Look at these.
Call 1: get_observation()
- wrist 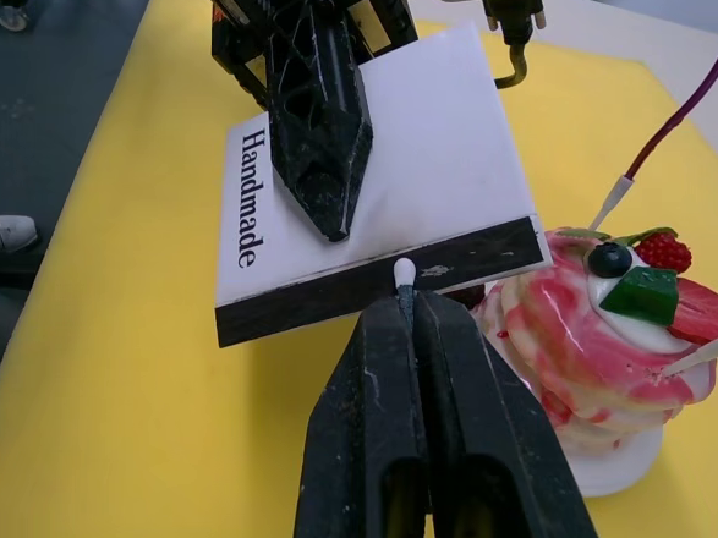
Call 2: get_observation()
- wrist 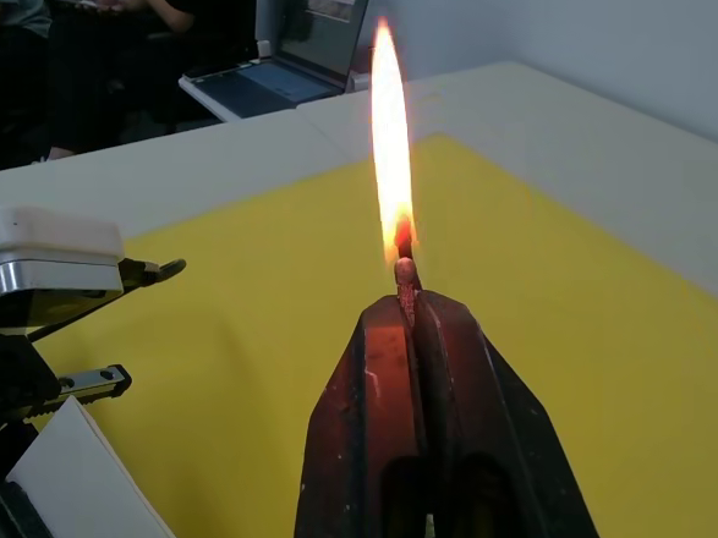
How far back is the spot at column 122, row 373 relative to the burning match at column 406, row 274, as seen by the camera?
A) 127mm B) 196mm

A

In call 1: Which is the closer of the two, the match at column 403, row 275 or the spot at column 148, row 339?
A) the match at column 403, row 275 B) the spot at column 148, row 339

A

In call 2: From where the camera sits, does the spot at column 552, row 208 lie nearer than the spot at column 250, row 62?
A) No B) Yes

B

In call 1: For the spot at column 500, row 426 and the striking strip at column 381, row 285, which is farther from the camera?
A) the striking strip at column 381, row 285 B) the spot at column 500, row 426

A

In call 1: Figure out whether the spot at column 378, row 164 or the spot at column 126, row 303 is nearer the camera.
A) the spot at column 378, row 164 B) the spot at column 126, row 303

A

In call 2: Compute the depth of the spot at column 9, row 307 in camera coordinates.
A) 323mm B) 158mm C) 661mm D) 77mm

B

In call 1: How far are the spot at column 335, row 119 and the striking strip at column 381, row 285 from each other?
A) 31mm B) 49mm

B

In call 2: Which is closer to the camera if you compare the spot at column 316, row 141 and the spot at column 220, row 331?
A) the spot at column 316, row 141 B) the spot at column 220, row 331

B

